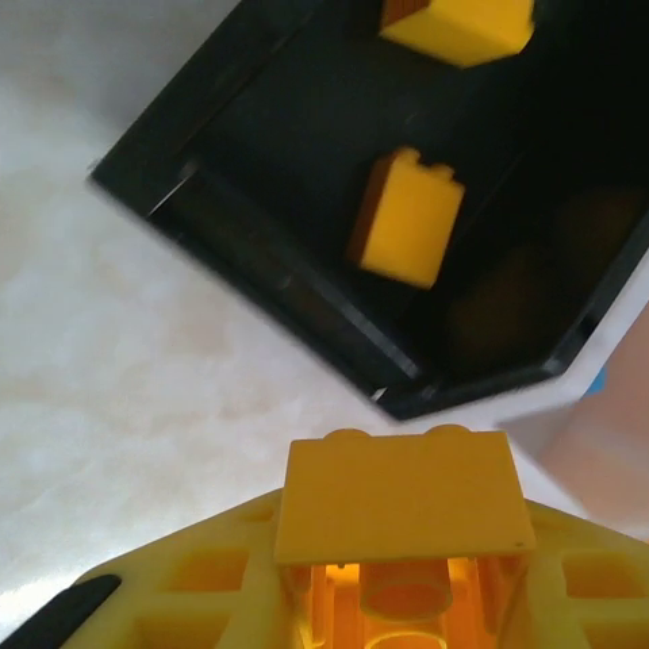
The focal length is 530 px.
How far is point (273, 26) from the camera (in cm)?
12.3
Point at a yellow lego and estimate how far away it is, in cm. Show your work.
Pixel: (461, 33)
Edge pixels: (381, 33), (532, 33)
Apparent size = 532 - 381 = 151 px
Real size ≈ 5.0 cm
Depth = focal length * real size / apparent size = 530 * 5.0 / 151 = 17.5 cm
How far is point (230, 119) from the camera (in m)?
0.165
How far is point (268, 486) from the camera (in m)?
0.202
